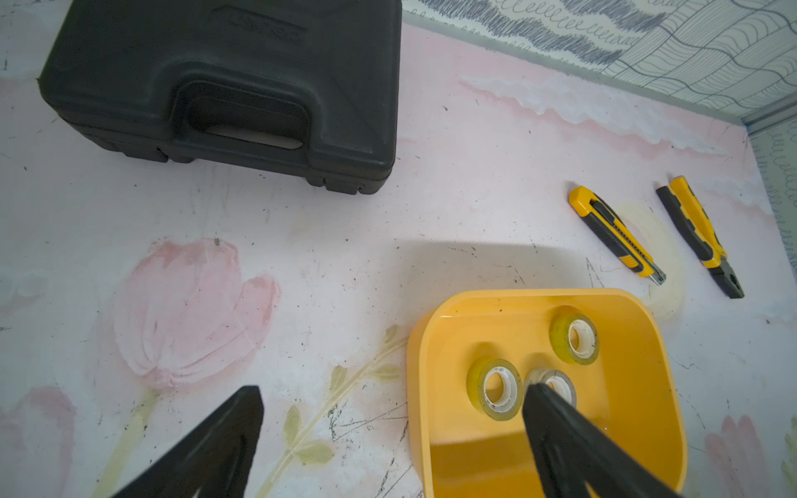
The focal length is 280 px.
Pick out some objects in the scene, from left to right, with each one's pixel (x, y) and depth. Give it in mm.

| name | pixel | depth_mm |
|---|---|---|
| black plastic tool case | [308, 89] | 217 |
| tape roll | [504, 408] | 248 |
| tape roll | [574, 339] | 302 |
| yellow utility knife | [597, 215] | 339 |
| yellow plastic bin | [628, 393] | 280 |
| yellow utility knife | [689, 217] | 392 |

